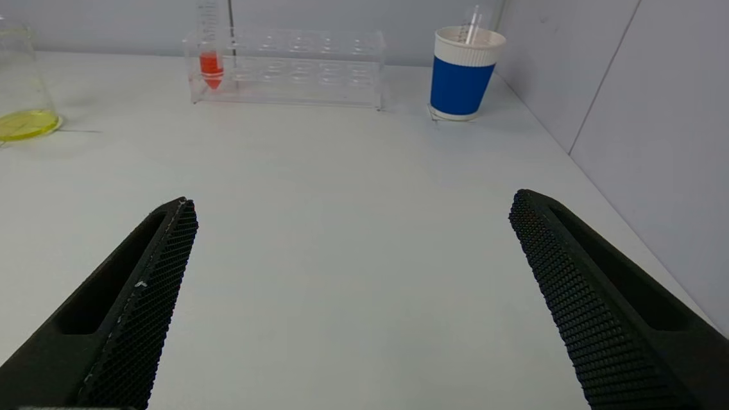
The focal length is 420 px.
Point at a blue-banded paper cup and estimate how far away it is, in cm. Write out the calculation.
Position in the image: (464, 60)
Endpoints: (463, 120), (470, 44)
Span in the image = √((470 − 463)² + (120 − 44)²) = 76 px
True span ≈ 8.9 cm
Depth = focal length × true span / span in the image = 420 × 8.9 / 76 = 49.2 cm
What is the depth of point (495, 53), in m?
0.451
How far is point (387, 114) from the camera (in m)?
0.508
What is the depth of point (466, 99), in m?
0.484
